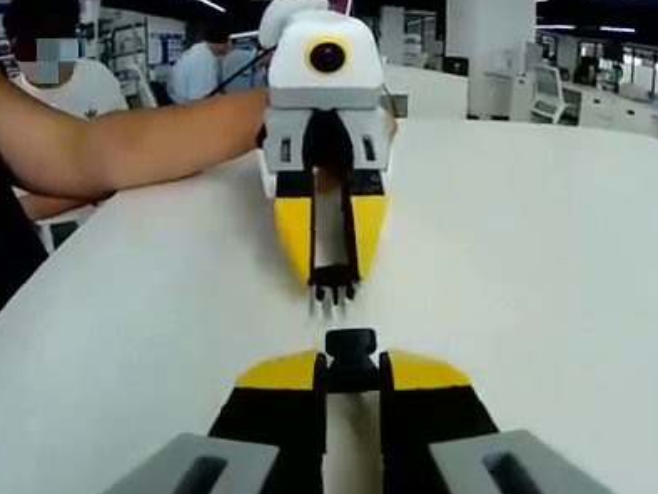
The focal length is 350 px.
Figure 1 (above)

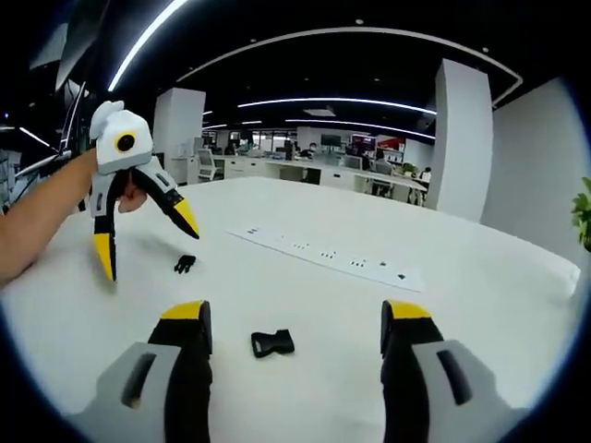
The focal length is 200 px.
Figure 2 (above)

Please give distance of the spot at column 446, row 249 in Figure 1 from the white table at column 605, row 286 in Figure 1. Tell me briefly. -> Best guess: 118 millimeters.
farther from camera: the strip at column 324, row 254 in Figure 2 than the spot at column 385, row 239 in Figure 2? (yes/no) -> No.
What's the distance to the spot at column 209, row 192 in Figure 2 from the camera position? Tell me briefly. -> Around 569 millimeters.
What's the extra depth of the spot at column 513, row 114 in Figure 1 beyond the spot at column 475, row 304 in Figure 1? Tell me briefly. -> 3066 millimeters farther.
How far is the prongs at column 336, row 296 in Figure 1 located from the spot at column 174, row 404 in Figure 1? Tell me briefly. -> Estimated: 104 millimeters.
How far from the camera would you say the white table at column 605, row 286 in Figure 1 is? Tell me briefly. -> 181 millimeters.
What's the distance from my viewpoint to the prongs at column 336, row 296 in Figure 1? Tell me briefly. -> 195 millimeters.
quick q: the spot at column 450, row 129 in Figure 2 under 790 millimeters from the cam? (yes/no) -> No.
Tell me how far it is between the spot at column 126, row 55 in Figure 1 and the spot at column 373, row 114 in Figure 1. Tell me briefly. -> Roughly 6241 millimeters in a straight line.
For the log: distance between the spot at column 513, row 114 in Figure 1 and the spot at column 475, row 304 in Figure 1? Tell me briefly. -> About 3890 millimeters apart.
